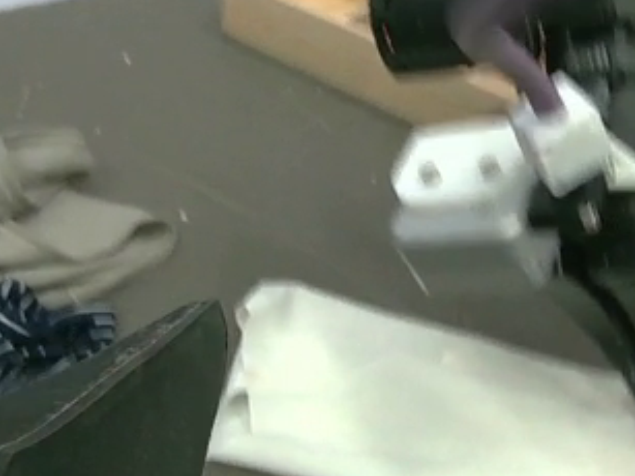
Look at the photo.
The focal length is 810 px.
Report the depth value at the surface at (158, 27). Close to 64.0 centimetres.
For the surface at (96, 56) and the surface at (377, 361), how much farther from the camera is the first? 22.2 centimetres behind.
does the surface at (152, 127) sit closer to the lens than the surface at (292, 294) does
(yes/no) no
Distance of the surface at (360, 317) from camera < 90 centimetres? (yes/no) yes
